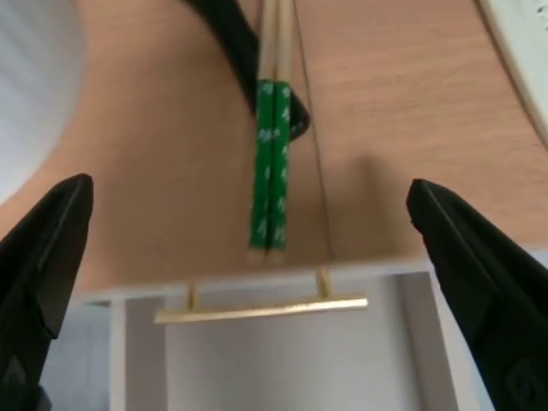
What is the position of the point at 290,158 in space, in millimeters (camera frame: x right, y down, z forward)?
(6, -20, 183)

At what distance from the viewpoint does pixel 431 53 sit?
188 mm

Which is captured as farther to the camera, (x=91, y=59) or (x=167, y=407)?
(x=167, y=407)

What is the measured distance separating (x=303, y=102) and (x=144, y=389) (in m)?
0.44

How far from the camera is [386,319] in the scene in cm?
54.5

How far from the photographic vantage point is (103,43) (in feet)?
0.71

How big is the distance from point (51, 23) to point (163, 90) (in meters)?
0.07

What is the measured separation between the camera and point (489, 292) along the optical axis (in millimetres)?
95

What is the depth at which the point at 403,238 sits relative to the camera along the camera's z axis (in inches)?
6.69

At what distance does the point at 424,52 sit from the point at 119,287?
0.17 m

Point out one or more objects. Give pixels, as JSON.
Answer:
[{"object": "curved black spoon", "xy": [212, 8]}]

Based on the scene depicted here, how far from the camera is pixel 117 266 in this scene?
176mm

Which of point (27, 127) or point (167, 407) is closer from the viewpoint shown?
point (27, 127)

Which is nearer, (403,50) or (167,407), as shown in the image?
(403,50)

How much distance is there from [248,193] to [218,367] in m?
0.44

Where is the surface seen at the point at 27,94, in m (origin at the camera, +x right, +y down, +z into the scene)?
(-0.126, -0.057, 0.199)

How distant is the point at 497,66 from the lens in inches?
7.31

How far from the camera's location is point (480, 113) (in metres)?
0.18
